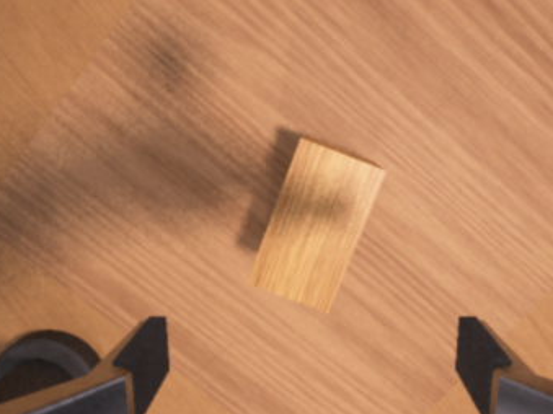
Give the depth of the spot at pixel 530,140 relative to the camera. Roughly is fine. Spell it out. -> Three hundred thirty-six millimetres
What's the depth to the block at 317,224? Roughly is fine. Spell it out. -> Two hundred eighty-six millimetres
From where this photo was taken, how far away is the spot at pixel 4,382? Roughly is fine. Spell it out. -> Three hundred fifty-five millimetres
Does the spot at pixel 266,284 lie beyond 200 millimetres of the camera? -> Yes
At what distance from the camera does the spot at pixel 442,356 appear? Roughly is fine. Spell it out. -> Three hundred seventy-four millimetres
At what distance from the camera does the spot at pixel 57,79 appear? Roughly is fine. Spell it out. -> Three hundred sixty-six millimetres
